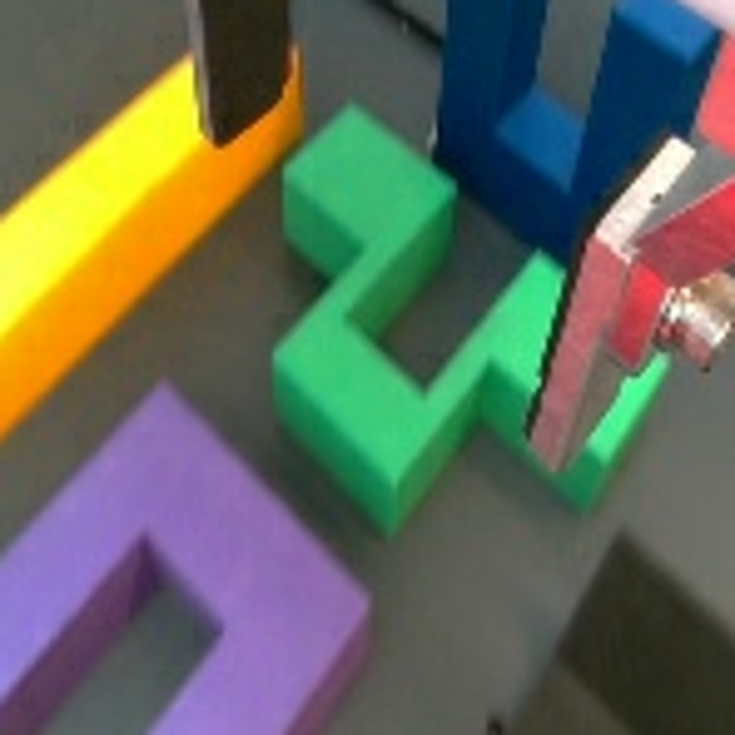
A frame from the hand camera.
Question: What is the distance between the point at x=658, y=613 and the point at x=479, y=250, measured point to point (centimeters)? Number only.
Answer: 15.2

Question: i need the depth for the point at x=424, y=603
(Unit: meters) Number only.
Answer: 0.278

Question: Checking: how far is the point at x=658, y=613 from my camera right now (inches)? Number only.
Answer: 9.6

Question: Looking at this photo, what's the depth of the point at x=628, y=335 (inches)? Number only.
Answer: 4.8

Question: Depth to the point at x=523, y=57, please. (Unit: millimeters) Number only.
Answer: 328

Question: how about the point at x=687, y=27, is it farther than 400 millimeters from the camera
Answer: no

